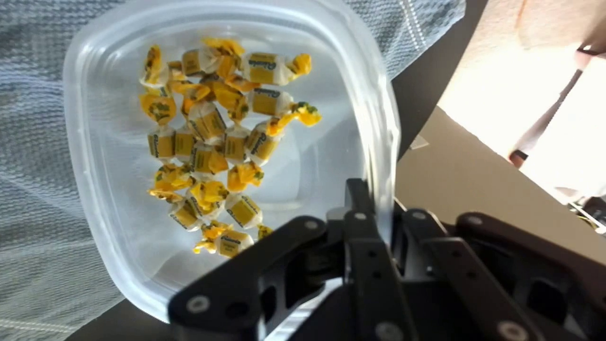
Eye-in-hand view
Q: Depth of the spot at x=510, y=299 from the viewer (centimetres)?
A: Approximately 8.0 centimetres.
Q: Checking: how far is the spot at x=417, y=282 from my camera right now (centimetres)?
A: Its depth is about 9.7 centimetres.
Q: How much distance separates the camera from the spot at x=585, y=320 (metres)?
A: Maybe 0.090 metres.
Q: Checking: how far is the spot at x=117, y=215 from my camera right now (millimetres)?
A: The depth is 200 millimetres.
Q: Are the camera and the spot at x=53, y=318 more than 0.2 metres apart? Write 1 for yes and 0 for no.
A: 1
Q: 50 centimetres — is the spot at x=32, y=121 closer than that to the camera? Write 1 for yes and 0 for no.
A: 1
